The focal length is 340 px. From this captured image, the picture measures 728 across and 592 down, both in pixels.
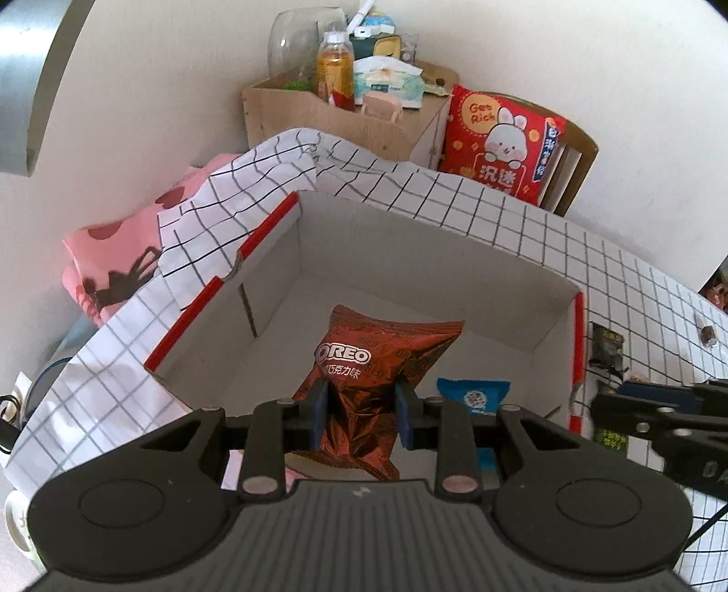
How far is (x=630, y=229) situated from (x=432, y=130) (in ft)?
2.866

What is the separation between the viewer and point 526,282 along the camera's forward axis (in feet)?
0.904

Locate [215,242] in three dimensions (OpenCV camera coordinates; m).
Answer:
(-0.171, -0.072, 0.371)

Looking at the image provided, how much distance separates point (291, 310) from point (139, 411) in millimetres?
187

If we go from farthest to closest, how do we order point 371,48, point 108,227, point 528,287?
point 371,48 > point 108,227 > point 528,287

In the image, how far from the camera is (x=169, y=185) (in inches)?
19.40

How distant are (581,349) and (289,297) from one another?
28.4 cm

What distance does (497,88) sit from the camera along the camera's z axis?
33.20 inches

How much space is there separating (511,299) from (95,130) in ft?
1.817

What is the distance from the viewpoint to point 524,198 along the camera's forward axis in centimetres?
92.3

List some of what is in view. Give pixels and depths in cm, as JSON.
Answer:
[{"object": "brown Oreo bag", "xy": [382, 359], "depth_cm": 13.7}, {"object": "open white cardboard box", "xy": [455, 255], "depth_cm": 29.1}]

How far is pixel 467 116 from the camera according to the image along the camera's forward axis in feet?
2.703

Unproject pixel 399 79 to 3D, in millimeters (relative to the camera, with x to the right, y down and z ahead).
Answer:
(82, -469, 600)

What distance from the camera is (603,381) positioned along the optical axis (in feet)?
1.025

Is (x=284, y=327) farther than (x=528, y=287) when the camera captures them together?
Yes

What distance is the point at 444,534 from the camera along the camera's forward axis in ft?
0.152

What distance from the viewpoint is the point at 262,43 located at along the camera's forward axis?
1.708 feet
